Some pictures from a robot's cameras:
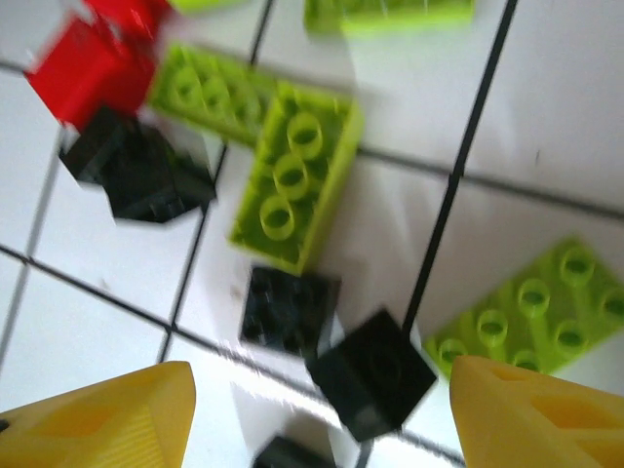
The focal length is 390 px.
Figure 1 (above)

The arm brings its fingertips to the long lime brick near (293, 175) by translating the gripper 9 millimeters to the left, 28 millimeters up and 72 millimeters forward.
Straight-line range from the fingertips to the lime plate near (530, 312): 77 millimeters.
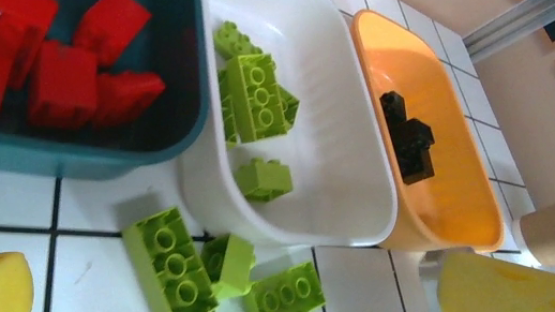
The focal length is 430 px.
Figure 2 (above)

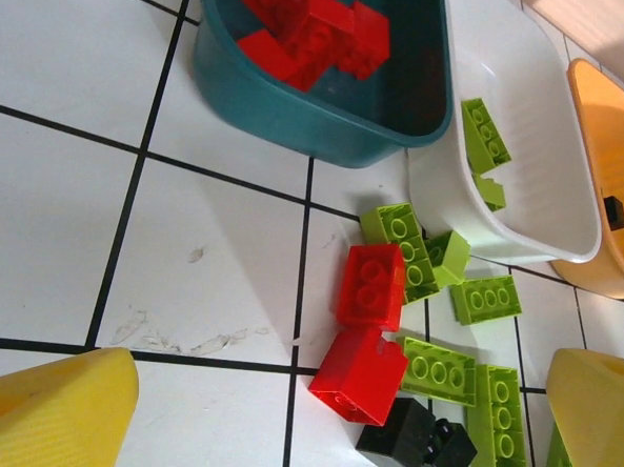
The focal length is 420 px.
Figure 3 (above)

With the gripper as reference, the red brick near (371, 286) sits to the right.
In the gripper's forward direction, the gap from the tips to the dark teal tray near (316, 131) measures 159 millimeters.
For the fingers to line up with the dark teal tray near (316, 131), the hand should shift 13 millimeters to the left.
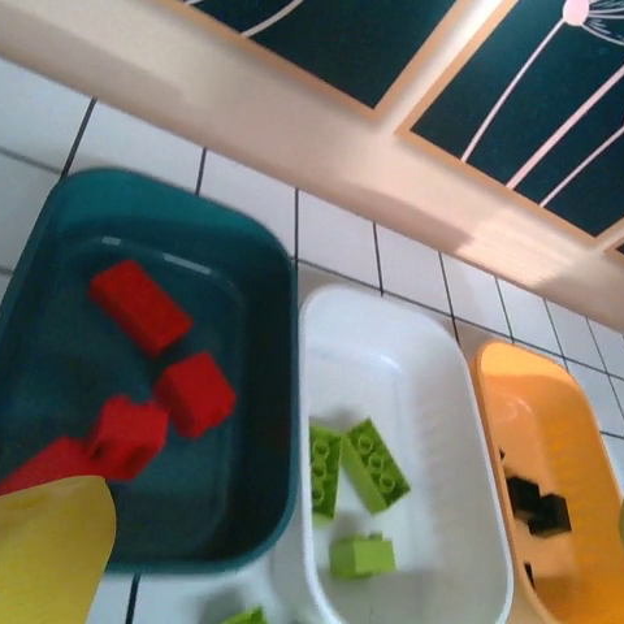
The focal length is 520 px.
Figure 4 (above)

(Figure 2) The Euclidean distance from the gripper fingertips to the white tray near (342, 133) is 292 millimeters.
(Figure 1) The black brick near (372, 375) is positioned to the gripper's right.
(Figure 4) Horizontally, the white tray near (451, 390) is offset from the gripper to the right.
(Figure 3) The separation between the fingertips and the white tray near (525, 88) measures 410 millimeters.
